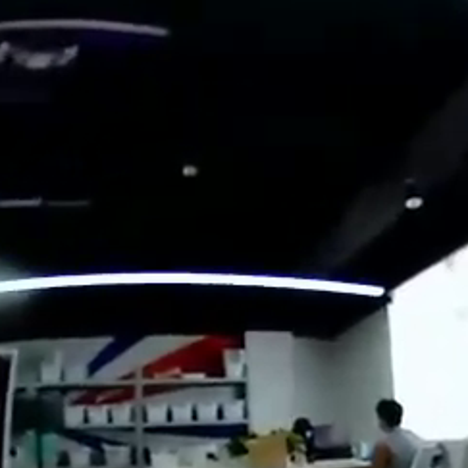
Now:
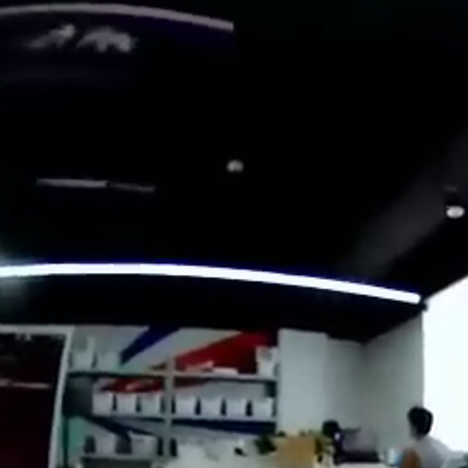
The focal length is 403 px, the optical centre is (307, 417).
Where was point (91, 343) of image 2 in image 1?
[58, 357]
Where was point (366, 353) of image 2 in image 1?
[333, 349]
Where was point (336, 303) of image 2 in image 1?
[300, 301]
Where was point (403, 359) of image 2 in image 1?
[370, 352]
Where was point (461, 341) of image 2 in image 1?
[427, 331]
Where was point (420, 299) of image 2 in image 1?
[384, 292]
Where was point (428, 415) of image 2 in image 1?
[398, 406]
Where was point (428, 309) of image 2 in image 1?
[393, 301]
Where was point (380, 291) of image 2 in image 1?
[344, 286]
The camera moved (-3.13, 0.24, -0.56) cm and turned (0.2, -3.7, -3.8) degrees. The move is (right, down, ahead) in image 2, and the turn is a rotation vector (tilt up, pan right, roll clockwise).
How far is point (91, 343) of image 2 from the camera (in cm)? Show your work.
In image 1: (58, 357)
Lens distortion: too large to triangulate
Estimated depth ~ 467.1 cm
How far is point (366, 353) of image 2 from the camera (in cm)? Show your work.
In image 1: (333, 349)
Lens distortion: small
With the camera's turn undone = (333, 349) rotated by (-0.2, 3.7, 3.8) degrees = (364, 353)
Disparity in x = 364 - 366 = -2 px, too small to triangulate
Estimated depth ~ 573.1 cm
